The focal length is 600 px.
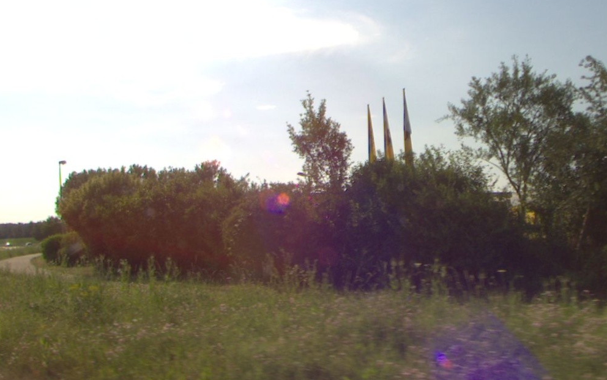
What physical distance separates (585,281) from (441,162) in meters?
4.48

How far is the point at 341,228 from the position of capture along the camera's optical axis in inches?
564

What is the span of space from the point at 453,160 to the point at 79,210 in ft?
54.9

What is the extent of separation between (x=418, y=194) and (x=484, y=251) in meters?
1.81

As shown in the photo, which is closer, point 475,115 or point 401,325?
point 401,325

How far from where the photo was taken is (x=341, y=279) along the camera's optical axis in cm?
1523

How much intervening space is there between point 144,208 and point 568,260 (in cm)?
1487

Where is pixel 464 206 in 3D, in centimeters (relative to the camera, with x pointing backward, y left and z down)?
(-1279, -350, 33)

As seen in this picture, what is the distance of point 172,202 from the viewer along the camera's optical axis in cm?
2170

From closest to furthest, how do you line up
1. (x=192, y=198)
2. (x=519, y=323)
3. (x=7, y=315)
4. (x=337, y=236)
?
(x=519, y=323) → (x=7, y=315) → (x=337, y=236) → (x=192, y=198)

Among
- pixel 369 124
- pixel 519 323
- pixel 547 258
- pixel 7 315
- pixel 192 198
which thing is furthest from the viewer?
pixel 369 124

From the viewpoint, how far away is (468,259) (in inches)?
484

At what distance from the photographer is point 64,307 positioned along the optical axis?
9.19 m

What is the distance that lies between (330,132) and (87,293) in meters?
8.82

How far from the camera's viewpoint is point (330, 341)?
5.64 meters

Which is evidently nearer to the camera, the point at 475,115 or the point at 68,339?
the point at 68,339

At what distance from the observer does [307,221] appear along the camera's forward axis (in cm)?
1466

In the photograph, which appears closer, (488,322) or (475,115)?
(488,322)

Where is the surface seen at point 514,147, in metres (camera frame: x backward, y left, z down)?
(-14.17, -5.08, -0.99)

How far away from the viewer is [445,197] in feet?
43.2

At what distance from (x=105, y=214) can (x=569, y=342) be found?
20196 millimetres

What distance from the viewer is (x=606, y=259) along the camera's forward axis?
39.0 feet

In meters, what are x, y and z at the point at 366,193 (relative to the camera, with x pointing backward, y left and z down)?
(-14.16, -1.51, 0.09)
